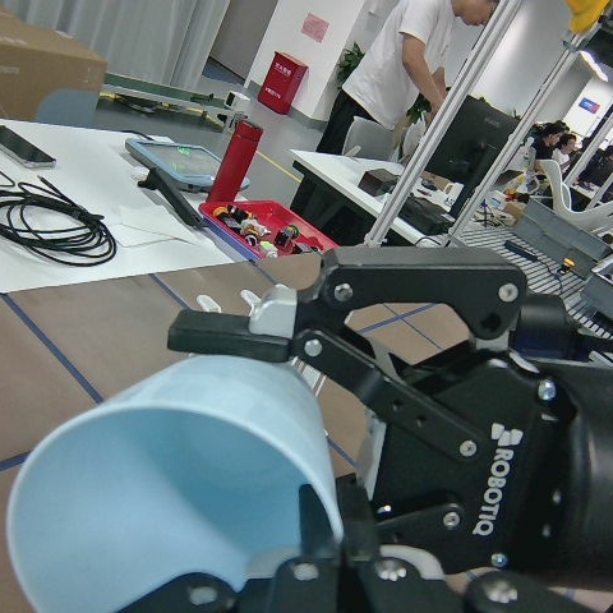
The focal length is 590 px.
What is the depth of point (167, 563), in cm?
17.9
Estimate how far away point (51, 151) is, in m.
1.307
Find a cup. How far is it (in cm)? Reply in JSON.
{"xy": [174, 479], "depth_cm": 20.2}
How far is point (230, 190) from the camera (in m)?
1.416
